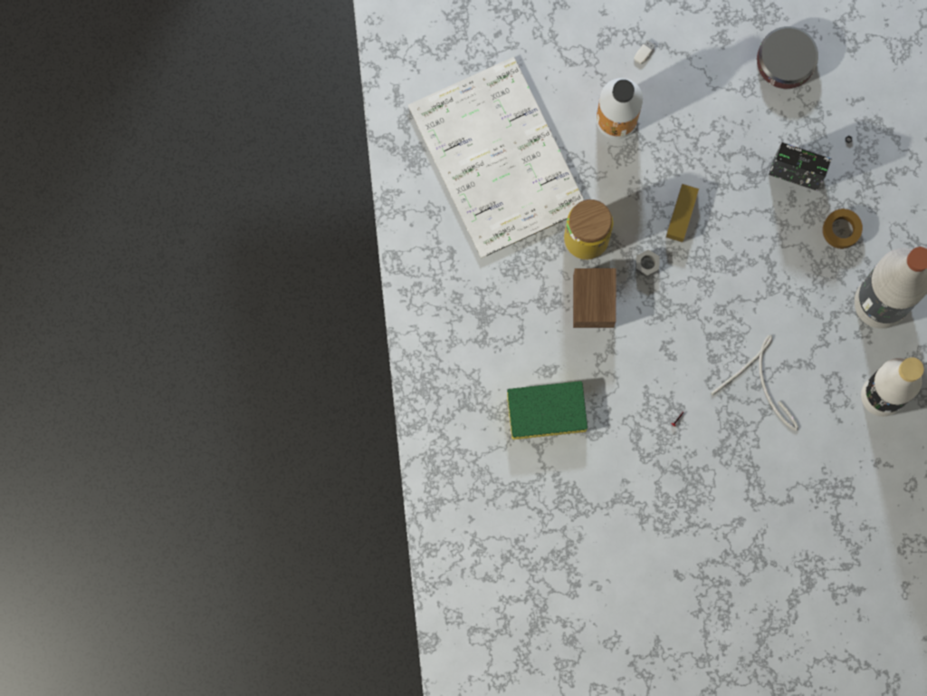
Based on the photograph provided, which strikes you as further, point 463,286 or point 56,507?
point 56,507

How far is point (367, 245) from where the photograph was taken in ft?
13.672

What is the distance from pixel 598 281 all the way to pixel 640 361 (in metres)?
0.130

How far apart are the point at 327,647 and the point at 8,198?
0.940 metres

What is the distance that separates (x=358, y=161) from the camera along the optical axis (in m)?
4.192

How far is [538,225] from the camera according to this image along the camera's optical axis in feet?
11.327

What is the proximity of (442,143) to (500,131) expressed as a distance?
8.4cm

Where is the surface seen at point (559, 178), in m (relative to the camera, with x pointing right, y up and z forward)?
(0.137, 0.239, 3.464)

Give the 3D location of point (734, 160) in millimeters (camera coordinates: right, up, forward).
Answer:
(386, 266, 3478)

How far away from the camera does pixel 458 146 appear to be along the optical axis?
3472 mm

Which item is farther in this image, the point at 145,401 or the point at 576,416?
the point at 145,401

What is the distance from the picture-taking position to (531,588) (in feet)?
11.073

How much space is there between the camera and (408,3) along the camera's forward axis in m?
3.518

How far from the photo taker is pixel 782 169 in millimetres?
3421

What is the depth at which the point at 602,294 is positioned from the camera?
339.6 centimetres

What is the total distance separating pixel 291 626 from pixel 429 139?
986 mm

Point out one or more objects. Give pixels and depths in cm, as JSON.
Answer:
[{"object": "can", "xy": [787, 57], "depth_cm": 346.7}]
